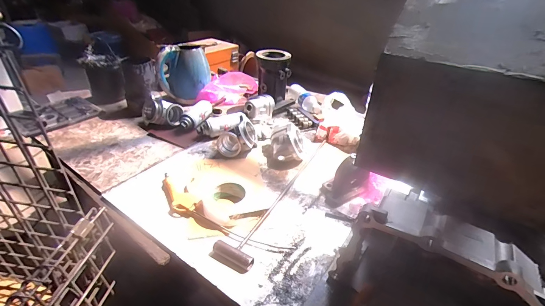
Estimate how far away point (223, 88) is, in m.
1.16
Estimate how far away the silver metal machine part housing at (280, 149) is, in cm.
84.8
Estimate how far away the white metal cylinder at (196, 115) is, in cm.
100.5
